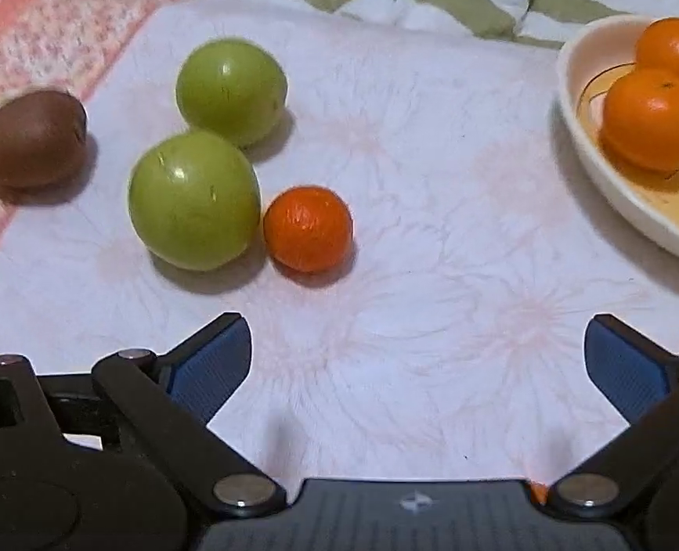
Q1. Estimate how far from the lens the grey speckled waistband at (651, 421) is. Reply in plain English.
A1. The camera can't see the grey speckled waistband from here.

Q2. Measure the spot at (607, 56) to the loose mandarin at (306, 228), straight line. Reply in plain English.
A2. About 8.9 in.

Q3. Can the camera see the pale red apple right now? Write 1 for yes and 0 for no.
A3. 0

Q4. Report the point-to-point distance between the glossy round green apple at (195, 199) and the spot at (339, 214). Reply in plain English.
A4. 2.3 in

